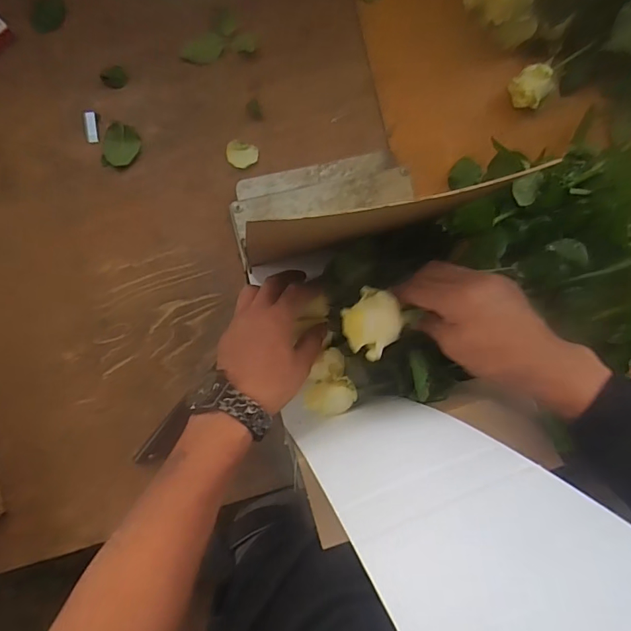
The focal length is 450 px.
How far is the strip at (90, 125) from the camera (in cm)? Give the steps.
Opposite edges: (89, 110), (93, 144)
Real span ≈ 3.8 cm
Span in pixels = √((93 - 89)² + (144 - 110)²) = 34 px
Depth = focal length · real span / span in pixels = 450 · 3.8 / 34 = 50.3 cm
